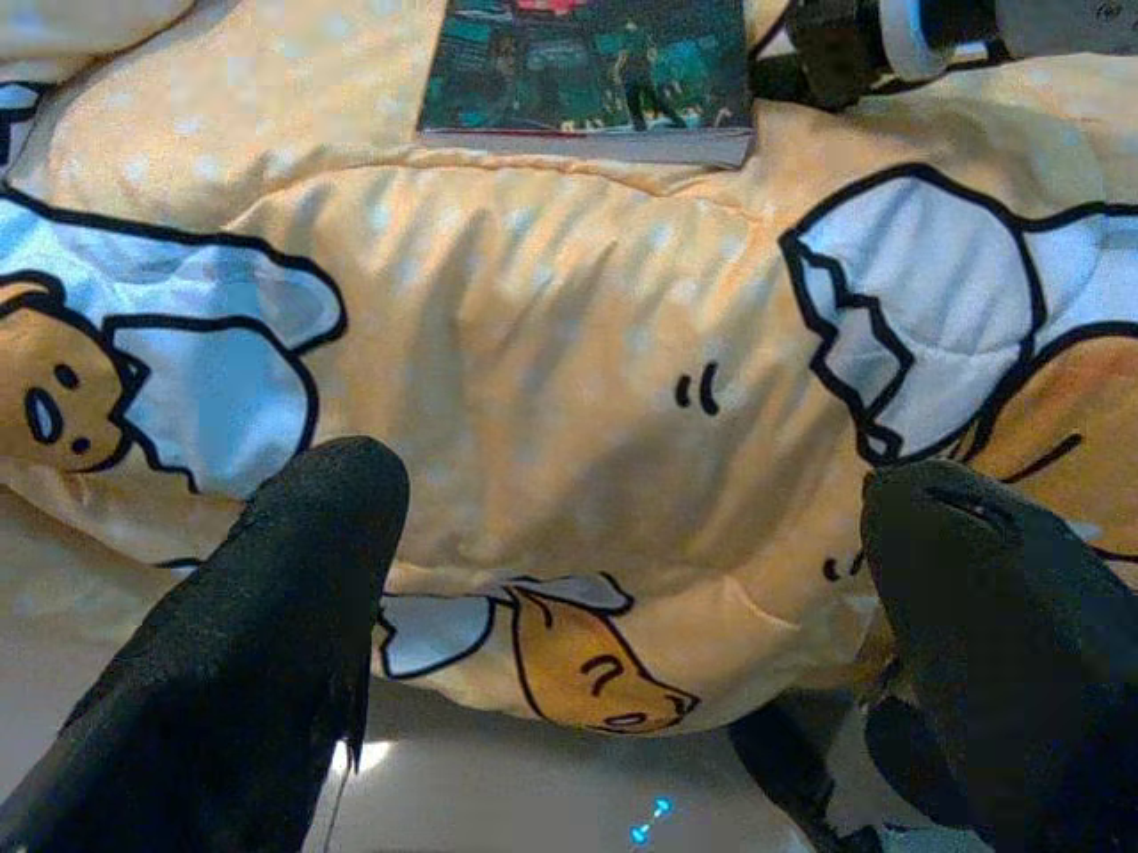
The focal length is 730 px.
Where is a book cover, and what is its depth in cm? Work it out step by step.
Location: (591, 79)
Endpoints: (429, 82), (745, 82)
Apparent size = 745 - 429 = 316 px
True size ≈ 13.7 cm
Distance from the camera = focal length * true size / apparent size = 730 * 13.7 / 316 = 31.6 cm
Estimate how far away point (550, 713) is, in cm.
51.4
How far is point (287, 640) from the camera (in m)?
0.065
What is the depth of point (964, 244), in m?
0.281
